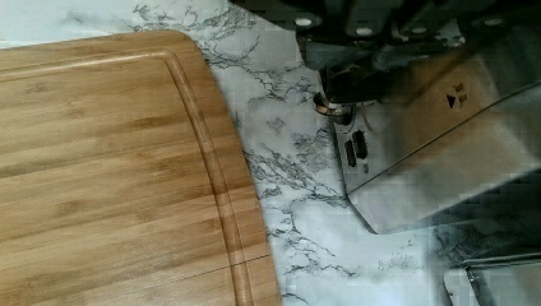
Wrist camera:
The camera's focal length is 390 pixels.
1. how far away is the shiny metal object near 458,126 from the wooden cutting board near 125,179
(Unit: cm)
18.7 cm
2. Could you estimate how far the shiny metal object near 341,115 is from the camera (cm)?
23.5 cm
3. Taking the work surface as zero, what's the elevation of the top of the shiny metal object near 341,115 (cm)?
6.3 cm
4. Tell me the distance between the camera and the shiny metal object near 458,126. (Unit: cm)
14.5 cm
